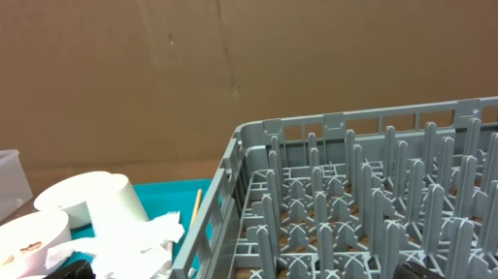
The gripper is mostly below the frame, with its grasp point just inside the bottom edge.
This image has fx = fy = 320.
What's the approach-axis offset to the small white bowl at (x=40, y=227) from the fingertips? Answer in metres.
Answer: roughly 0.285 metres
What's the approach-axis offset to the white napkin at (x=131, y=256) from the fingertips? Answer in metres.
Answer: roughly 0.206 metres
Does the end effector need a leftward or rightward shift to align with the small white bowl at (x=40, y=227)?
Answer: left
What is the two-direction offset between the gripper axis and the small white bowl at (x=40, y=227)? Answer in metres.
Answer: left: 0.286 metres, down: 0.192 metres
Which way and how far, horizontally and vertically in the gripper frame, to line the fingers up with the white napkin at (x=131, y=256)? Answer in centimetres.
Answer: left: 12.8 centimetres, down: 17.3 centimetres
